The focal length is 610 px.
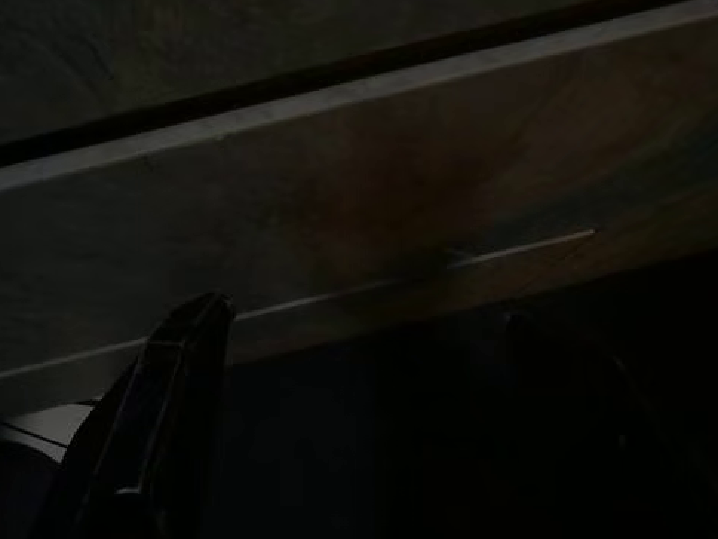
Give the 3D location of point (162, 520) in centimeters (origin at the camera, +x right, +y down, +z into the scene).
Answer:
(-2.3, 2.9, 7.0)

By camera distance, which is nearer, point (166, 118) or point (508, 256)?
point (166, 118)

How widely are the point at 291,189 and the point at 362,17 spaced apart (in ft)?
0.251

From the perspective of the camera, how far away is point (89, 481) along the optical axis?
6.6 cm

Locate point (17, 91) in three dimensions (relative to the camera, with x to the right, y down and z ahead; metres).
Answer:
(-0.067, -0.035, 0.113)

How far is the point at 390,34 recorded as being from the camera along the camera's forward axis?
5.07 inches

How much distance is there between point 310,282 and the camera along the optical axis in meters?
0.257

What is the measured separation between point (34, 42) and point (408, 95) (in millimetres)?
88

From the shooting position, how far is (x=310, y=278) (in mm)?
253

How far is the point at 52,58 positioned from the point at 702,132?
245mm

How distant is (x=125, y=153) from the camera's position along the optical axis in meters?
0.145

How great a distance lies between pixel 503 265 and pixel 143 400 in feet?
0.913

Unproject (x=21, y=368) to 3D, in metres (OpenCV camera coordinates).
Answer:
(-0.171, 0.050, 0.298)

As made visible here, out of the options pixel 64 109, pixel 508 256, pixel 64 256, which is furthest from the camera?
pixel 508 256

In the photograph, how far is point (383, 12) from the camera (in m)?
0.121

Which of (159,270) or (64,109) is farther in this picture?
(159,270)

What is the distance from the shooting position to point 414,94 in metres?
0.155

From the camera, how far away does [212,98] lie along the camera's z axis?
134mm

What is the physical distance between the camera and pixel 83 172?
0.147 meters

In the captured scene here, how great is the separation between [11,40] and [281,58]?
0.052 m

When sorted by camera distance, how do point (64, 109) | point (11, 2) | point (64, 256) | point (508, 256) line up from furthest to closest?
point (508, 256) > point (64, 256) > point (64, 109) > point (11, 2)

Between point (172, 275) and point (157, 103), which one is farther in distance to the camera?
point (172, 275)

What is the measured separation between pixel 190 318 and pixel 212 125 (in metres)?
0.063
